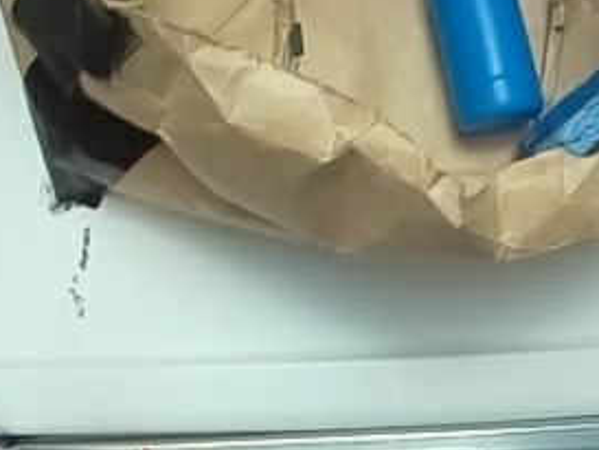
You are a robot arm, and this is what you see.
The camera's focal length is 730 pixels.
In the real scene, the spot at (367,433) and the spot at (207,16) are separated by 18 centimetres, point to point.
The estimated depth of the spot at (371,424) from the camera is 29 centimetres.
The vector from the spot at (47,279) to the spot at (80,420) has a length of 6 centimetres.
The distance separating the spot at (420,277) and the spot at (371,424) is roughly 6 centimetres.
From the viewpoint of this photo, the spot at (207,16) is 30 centimetres away.
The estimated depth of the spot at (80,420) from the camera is 30 centimetres.
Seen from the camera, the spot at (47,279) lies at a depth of 30 centimetres.
